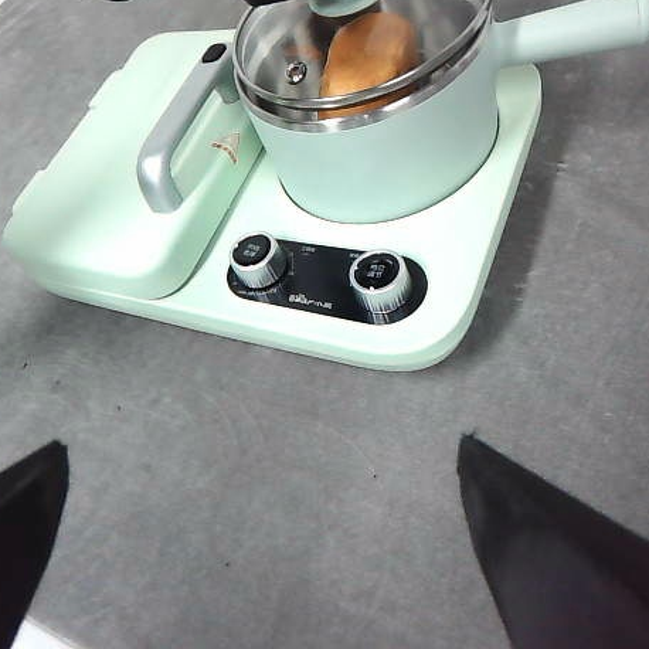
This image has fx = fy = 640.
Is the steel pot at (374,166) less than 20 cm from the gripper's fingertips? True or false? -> false
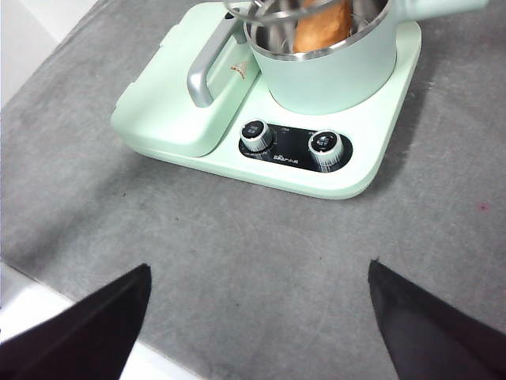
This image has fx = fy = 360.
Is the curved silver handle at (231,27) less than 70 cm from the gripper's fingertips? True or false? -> true
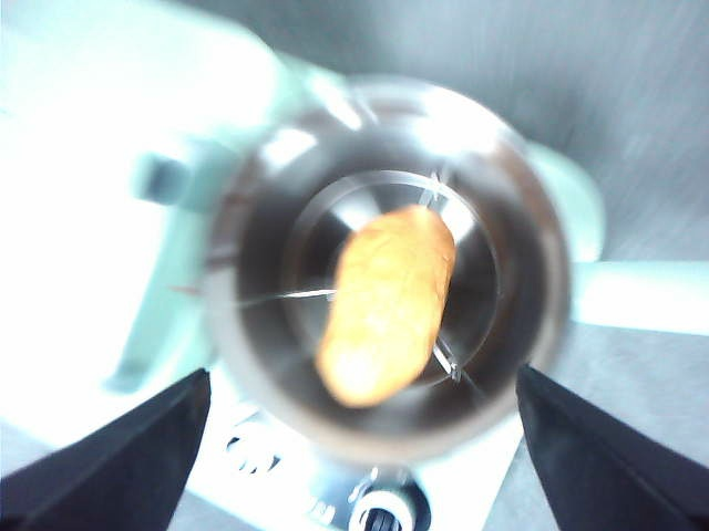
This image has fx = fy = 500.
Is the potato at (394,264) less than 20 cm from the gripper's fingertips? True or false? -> true
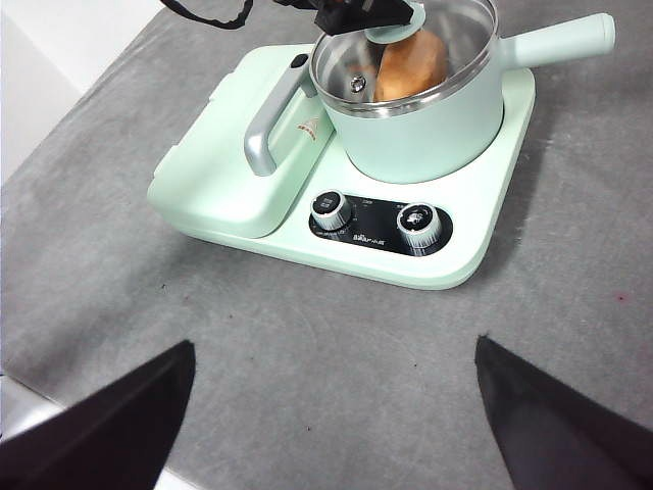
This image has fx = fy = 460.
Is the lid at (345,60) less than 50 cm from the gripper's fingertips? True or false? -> true
